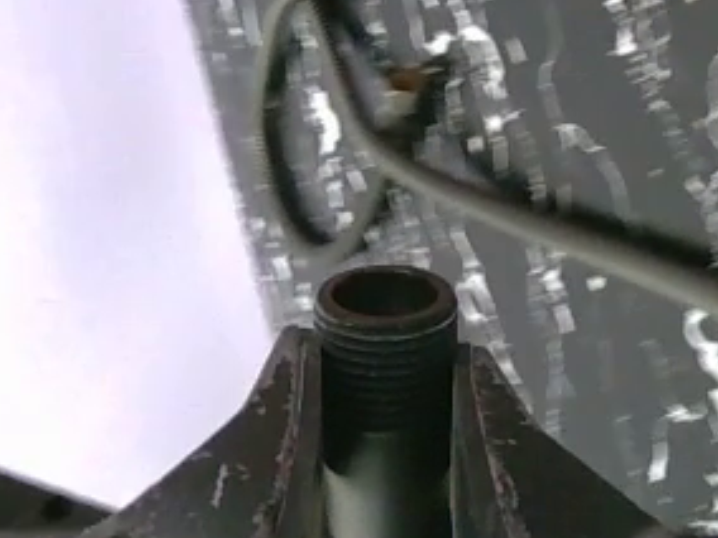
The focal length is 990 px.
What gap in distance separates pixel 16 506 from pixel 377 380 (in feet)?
0.538

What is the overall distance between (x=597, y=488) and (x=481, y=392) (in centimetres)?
2.6

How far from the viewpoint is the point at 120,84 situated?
0.803m

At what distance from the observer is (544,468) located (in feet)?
0.297

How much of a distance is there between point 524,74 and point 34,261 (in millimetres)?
521

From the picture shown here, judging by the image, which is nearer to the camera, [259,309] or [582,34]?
[582,34]

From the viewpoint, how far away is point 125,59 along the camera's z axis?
2.638 ft

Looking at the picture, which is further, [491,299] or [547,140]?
[491,299]

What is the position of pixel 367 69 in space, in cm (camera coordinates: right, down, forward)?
(0.5, -10.4, 51.0)

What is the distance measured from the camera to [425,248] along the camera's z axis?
1.674 ft

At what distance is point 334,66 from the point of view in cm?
51.9

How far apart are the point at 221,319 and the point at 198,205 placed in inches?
3.81

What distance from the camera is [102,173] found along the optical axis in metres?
0.802

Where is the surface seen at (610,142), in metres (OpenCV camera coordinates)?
(0.089, -0.045, 0.343)

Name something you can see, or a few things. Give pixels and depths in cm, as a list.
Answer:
- threaded fitting (383,296): 14.0 cm

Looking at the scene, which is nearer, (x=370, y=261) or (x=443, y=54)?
(x=443, y=54)

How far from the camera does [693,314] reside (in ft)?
1.081

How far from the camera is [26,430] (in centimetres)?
79.1
